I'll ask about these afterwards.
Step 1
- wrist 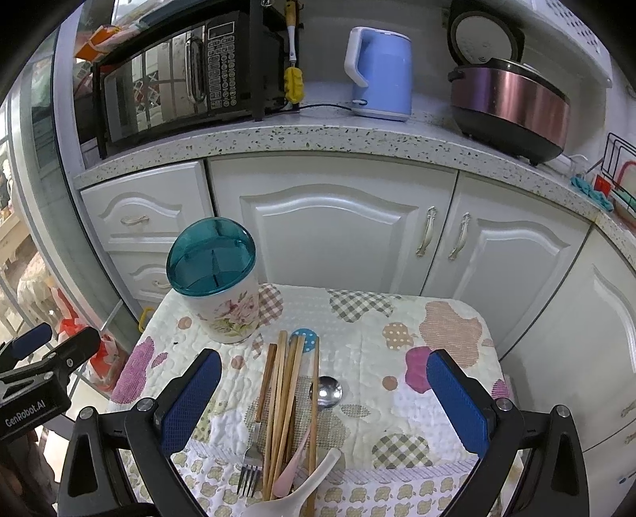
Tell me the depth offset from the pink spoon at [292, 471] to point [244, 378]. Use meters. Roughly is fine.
0.09 m

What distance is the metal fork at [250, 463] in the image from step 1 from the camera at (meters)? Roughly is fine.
0.21 m

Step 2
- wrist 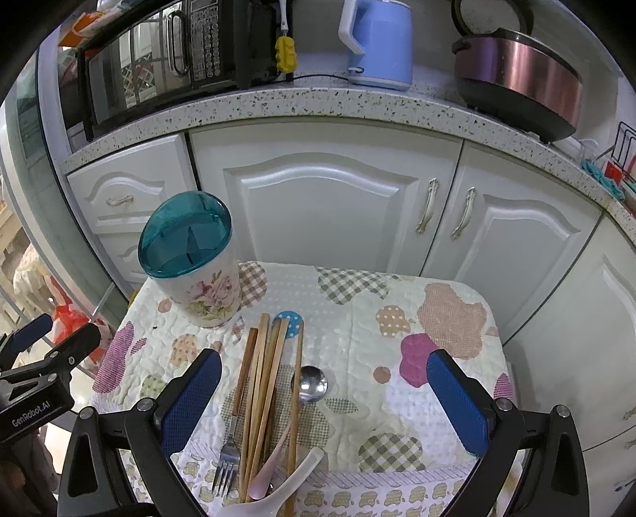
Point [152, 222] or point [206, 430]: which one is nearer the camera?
point [206, 430]

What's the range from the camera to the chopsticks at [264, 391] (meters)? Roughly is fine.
0.25 m

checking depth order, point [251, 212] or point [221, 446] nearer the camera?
point [221, 446]

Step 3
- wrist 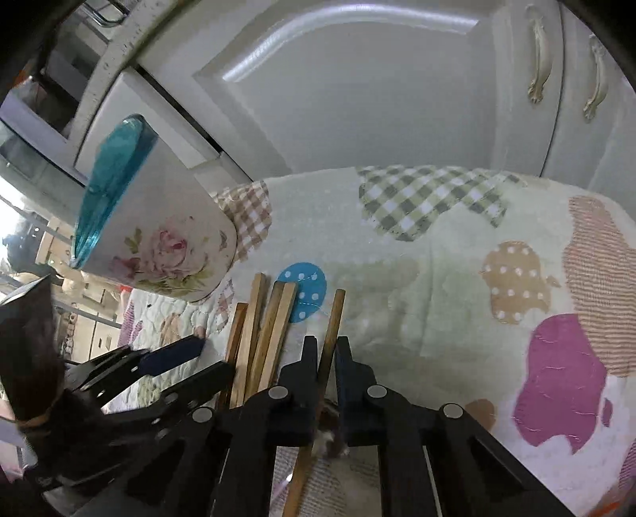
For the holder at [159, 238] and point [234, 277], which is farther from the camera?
point [234, 277]

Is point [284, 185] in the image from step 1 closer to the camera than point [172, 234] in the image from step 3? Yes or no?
no

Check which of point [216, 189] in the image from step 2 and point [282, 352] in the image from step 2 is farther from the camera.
point [216, 189] in the image from step 2

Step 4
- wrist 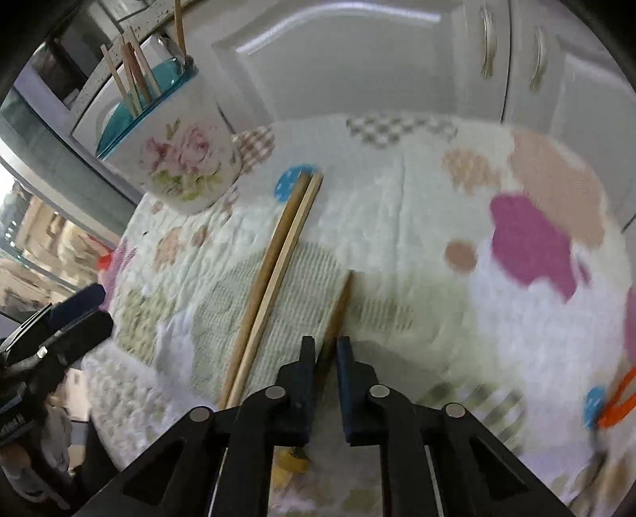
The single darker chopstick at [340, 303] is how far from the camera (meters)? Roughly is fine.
0.14 m

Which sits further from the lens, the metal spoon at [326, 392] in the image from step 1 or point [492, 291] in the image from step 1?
point [492, 291] in the image from step 1

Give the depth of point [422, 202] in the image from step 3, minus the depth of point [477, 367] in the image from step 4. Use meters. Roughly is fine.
0.04 m

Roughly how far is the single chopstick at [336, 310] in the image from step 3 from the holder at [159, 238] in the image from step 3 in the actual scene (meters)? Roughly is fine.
0.12 m

